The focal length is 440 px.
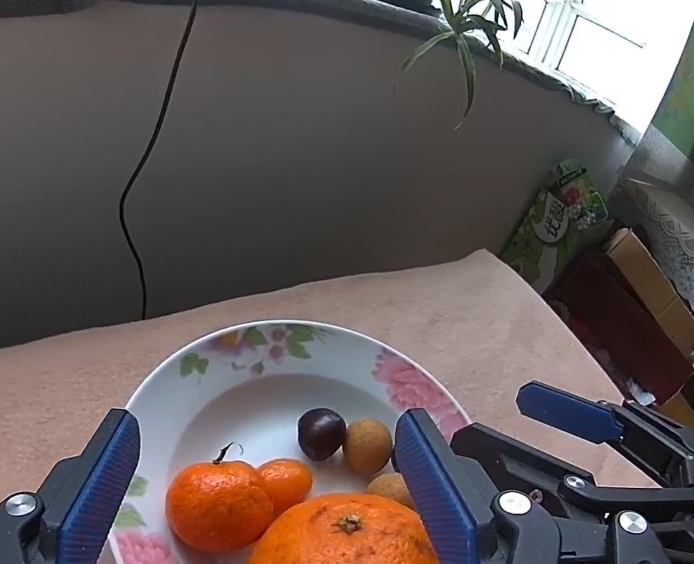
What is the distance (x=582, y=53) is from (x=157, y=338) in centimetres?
210.1

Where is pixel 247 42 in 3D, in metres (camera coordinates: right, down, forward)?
(-0.070, -0.187, 0.301)

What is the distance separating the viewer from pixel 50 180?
0.267 meters

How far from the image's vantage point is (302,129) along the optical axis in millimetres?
386

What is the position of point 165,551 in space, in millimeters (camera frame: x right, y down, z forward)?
(-64, 102, 133)

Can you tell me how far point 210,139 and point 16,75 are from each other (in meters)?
0.165

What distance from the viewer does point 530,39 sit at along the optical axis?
5.389ft

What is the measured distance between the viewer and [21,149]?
23.8 centimetres

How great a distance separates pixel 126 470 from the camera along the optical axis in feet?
0.301

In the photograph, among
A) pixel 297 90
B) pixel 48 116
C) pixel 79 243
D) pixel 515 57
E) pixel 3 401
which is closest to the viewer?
pixel 3 401

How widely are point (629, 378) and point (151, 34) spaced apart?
879 millimetres

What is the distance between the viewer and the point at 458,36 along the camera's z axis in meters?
0.306

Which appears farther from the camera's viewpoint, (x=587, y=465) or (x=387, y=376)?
(x=587, y=465)

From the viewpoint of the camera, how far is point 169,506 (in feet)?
0.450

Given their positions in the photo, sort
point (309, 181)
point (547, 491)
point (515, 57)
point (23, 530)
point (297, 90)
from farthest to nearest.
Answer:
point (515, 57) → point (309, 181) → point (297, 90) → point (547, 491) → point (23, 530)

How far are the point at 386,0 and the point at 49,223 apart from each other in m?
0.386

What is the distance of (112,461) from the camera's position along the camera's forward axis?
0.084m

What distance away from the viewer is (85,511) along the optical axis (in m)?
0.066

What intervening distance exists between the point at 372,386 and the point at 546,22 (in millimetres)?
2034

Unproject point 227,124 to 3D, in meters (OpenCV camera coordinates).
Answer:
(-0.094, -0.130, 0.336)

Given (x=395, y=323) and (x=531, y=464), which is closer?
(x=531, y=464)

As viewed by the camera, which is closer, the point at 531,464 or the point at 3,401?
the point at 531,464

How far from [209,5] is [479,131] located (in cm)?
39.1
